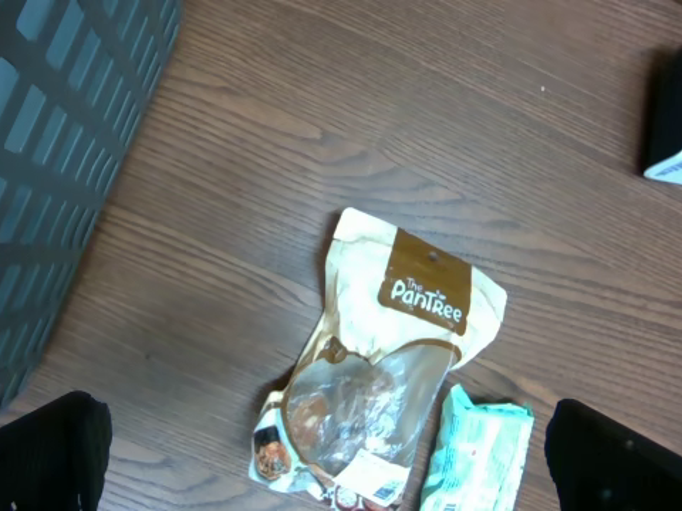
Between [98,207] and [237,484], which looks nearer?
[98,207]

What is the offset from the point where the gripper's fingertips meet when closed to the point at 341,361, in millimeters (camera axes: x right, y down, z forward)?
(4, 45, 249)

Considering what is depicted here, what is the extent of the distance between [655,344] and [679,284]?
0.060 metres

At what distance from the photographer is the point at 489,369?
0.393m

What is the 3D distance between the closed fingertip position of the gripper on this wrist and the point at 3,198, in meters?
0.174

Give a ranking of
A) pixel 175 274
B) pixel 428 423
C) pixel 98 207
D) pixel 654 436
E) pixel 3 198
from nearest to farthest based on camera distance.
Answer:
pixel 3 198, pixel 98 207, pixel 175 274, pixel 428 423, pixel 654 436

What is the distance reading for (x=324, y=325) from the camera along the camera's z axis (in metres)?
0.364

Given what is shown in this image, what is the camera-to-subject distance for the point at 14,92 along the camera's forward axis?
6.48 inches

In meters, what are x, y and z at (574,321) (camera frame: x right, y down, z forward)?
(0.204, 0.058, 0.408)

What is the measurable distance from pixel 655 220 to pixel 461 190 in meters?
0.188

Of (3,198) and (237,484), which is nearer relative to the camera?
(3,198)

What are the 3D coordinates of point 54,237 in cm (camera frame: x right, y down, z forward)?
(-16.7, -1.0, 26.1)

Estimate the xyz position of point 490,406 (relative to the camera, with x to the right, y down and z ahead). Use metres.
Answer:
(0.118, 0.119, 0.366)

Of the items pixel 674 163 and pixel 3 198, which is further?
pixel 674 163

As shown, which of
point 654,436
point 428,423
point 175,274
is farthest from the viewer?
point 654,436

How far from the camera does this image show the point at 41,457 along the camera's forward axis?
7.5 centimetres

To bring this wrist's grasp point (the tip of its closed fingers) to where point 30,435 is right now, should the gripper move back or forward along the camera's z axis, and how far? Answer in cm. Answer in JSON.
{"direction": "back", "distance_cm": 2.3}

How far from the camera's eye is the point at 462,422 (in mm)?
357

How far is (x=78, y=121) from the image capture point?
0.756ft

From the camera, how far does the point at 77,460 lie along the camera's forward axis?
8.5 centimetres

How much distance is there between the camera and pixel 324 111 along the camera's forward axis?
0.378 metres

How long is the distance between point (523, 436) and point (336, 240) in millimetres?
214

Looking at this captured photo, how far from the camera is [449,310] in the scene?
13.16 inches

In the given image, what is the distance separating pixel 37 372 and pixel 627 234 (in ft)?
1.647

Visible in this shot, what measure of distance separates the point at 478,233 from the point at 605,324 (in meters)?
0.143

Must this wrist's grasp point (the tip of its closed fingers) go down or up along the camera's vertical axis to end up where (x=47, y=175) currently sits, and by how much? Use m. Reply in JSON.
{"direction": "up", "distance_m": 0.073}

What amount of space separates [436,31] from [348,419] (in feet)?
1.070
